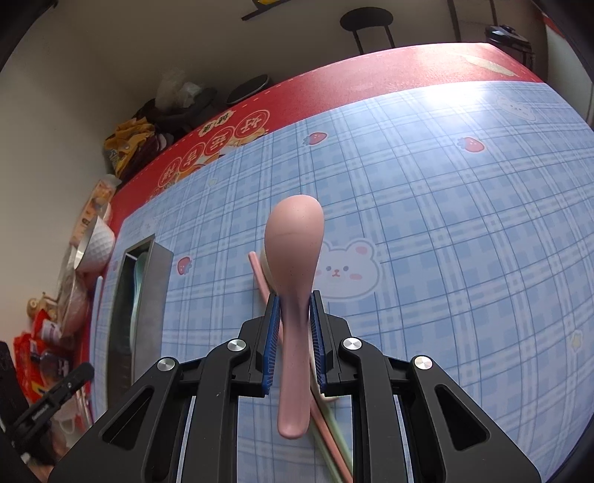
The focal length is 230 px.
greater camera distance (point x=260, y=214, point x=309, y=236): point x=260, y=214
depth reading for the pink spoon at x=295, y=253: 121mm
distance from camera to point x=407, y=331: 131mm
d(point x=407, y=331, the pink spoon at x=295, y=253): 92mm
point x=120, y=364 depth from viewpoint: 217mm
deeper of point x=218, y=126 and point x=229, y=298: point x=218, y=126
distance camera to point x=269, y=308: 104mm
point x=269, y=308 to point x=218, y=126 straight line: 453mm
